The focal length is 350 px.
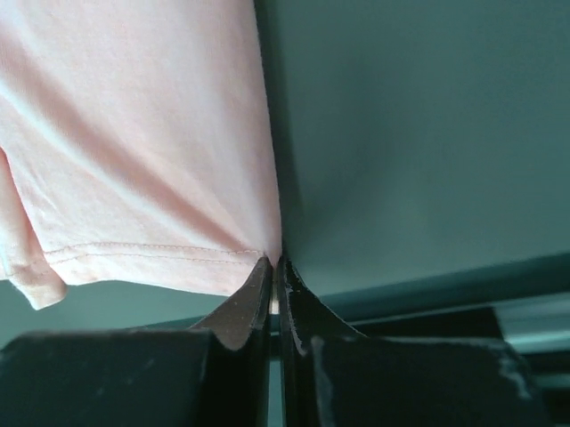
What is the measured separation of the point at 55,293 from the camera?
0.19 meters

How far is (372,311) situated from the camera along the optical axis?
16.0 cm

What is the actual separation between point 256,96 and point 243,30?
19mm

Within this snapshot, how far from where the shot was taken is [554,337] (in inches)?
5.28

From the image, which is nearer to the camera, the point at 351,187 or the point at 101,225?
the point at 351,187

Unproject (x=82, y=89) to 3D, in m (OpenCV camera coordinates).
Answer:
(-0.075, -0.047, 0.128)

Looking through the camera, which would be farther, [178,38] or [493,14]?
[178,38]

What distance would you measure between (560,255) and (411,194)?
0.183 ft

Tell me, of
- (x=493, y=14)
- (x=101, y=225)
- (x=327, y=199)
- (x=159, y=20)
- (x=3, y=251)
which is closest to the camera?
(x=493, y=14)

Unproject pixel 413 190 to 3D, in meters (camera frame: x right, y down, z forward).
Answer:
(0.044, -0.009, 0.120)

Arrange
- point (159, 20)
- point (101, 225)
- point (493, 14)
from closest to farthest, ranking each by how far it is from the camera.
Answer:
point (493, 14), point (159, 20), point (101, 225)

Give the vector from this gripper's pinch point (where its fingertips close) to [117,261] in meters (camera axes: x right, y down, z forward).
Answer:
(-0.079, 0.002, 0.023)

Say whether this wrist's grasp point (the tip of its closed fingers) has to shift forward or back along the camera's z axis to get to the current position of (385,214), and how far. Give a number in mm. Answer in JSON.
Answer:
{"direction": "back", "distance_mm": 20}

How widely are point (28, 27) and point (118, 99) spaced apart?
3.8 centimetres

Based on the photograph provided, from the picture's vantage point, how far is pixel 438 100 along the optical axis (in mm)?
102

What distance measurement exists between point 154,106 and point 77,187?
6.1 cm

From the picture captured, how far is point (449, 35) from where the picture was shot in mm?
92

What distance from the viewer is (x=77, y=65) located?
0.407 feet

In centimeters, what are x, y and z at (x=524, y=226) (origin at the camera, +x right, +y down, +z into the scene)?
(8.1, 0.3, 11.7)

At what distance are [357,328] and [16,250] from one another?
18.0cm

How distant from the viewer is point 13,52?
5.00 inches

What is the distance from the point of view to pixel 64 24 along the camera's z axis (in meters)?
0.12

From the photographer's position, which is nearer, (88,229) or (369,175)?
(369,175)

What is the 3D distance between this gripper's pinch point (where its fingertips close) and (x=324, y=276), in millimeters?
23

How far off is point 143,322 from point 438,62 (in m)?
0.21

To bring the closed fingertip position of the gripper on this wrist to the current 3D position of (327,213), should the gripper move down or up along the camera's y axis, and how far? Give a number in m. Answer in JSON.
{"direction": "up", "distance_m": 0.021}

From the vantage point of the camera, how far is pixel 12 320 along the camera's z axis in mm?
267
